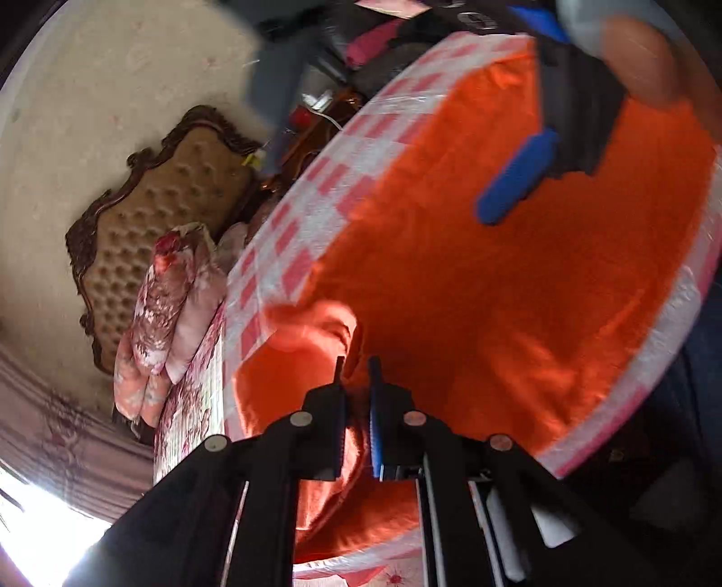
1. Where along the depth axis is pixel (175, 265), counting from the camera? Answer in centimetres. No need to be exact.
93 cm
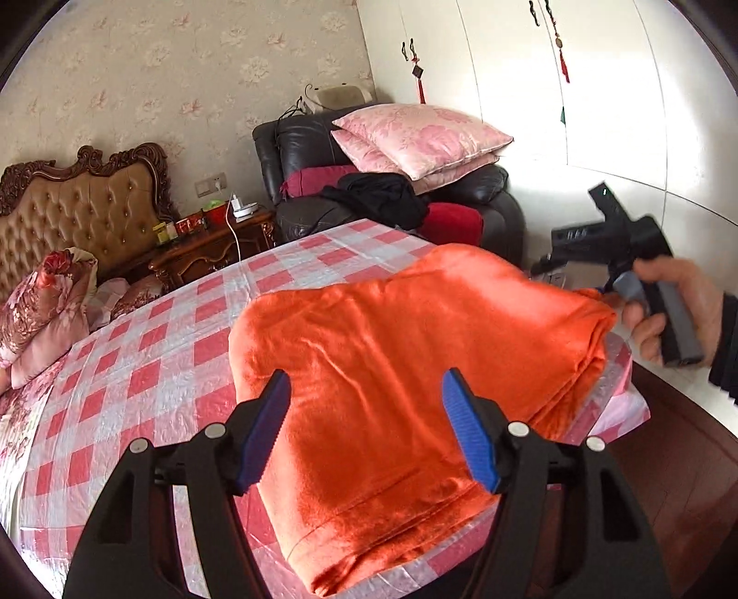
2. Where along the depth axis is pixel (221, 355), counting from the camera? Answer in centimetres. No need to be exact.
30 cm
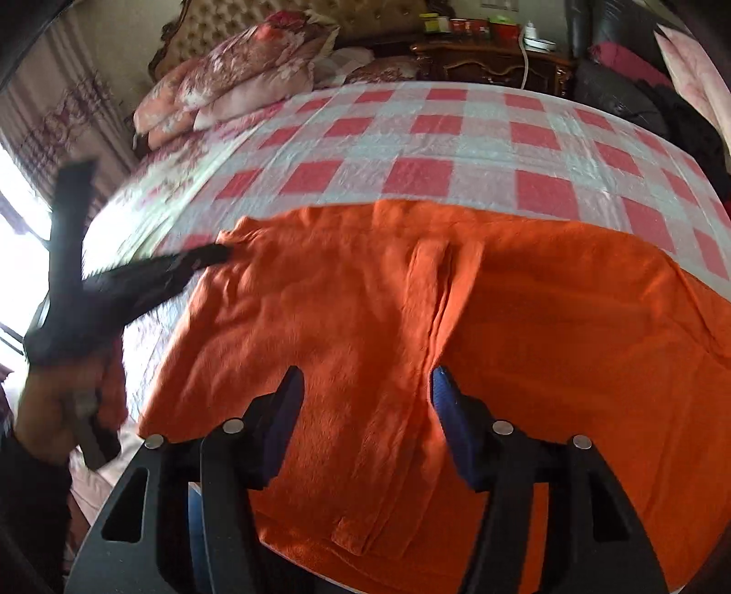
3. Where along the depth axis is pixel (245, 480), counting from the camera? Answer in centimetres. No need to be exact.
6 cm
